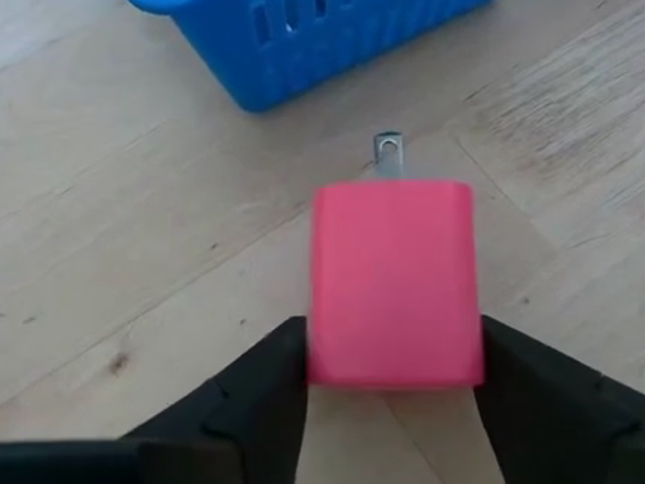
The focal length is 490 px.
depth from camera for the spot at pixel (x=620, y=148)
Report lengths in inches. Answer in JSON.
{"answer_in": 5.0}
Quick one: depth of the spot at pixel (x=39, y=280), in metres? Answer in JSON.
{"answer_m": 0.126}
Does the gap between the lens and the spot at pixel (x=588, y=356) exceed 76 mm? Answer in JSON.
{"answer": true}
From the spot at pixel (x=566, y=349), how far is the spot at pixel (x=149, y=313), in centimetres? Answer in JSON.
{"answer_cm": 9.9}
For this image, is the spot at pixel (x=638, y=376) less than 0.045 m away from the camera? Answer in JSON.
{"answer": false}
